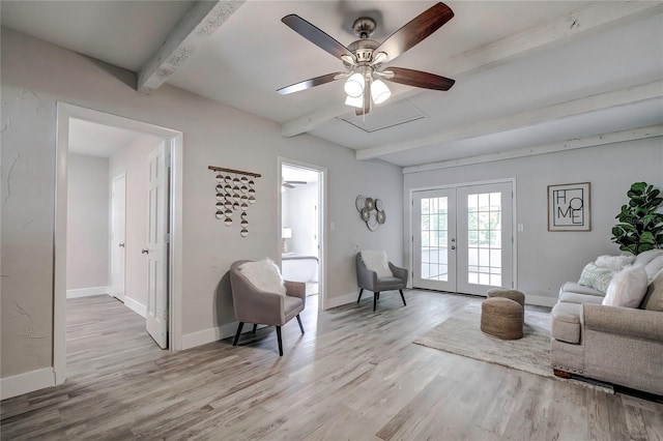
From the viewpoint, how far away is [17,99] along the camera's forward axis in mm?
2146

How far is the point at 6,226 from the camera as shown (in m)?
2.10

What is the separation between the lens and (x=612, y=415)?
1.92 meters

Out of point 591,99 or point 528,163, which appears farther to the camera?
point 528,163

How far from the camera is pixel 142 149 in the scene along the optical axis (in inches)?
170

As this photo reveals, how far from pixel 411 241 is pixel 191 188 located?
4.53 m

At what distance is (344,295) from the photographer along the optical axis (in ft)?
15.8

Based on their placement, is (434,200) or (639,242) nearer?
(639,242)

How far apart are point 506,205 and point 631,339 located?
132 inches

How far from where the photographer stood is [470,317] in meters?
3.97

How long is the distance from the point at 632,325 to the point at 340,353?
2223mm

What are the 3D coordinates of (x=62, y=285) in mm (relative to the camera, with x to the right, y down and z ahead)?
(-2068, 498, 2311)

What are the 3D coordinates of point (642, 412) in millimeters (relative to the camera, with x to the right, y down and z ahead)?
(2022, 1248, 1950)

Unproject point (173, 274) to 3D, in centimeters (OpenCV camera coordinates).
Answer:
(-155, 53, 295)

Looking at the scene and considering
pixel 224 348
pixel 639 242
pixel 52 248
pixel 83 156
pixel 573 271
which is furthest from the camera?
pixel 83 156

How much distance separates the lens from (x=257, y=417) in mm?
1886

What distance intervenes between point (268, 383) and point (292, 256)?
4.47m

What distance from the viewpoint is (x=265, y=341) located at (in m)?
3.20

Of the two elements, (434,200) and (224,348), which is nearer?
(224,348)

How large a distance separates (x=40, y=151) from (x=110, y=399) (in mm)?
1870

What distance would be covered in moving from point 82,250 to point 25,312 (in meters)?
3.88

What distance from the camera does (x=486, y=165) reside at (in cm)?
540

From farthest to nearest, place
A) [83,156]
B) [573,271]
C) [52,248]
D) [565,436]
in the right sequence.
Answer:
[83,156] → [573,271] → [52,248] → [565,436]
